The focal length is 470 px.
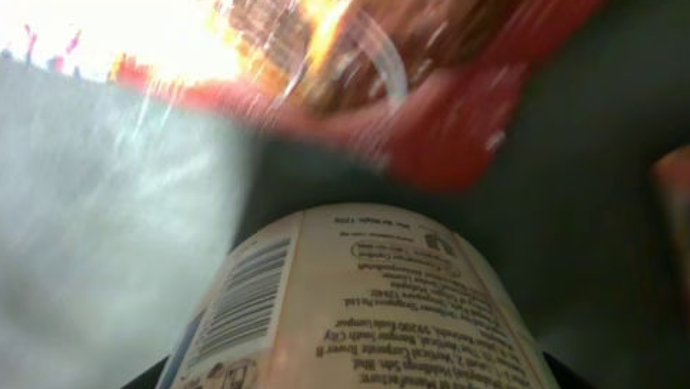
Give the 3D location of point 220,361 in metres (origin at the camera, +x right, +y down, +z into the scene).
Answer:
(-0.017, 0.023, 0.062)

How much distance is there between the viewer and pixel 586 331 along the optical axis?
10.7 cm

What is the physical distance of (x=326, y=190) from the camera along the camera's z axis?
9.4 centimetres

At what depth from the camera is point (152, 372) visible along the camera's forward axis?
8.2cm

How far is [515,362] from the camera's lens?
0.065 meters

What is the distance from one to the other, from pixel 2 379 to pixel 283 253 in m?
0.089

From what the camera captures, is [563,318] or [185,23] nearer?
[185,23]

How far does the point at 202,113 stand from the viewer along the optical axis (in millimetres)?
87

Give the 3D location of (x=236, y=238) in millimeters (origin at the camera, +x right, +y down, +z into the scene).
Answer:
(-23, 9, 98)

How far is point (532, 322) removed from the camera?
0.107 metres

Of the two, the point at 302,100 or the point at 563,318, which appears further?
the point at 563,318

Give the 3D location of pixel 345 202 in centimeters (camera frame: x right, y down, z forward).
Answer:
(0.0, 0.2, 9.5)

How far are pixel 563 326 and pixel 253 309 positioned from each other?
0.252 ft

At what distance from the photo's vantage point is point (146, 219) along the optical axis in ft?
0.315

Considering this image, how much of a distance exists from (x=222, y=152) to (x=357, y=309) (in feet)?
0.144

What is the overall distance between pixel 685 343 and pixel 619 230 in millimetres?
32

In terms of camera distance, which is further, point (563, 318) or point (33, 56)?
point (563, 318)

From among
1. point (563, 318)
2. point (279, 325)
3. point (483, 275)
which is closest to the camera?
point (279, 325)

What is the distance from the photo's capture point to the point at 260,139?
3.52 inches

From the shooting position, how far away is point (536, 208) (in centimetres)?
9.5

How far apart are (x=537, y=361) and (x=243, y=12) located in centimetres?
7.2

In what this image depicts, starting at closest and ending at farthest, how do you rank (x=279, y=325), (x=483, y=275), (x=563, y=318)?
1. (x=279, y=325)
2. (x=483, y=275)
3. (x=563, y=318)

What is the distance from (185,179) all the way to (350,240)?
0.037 meters
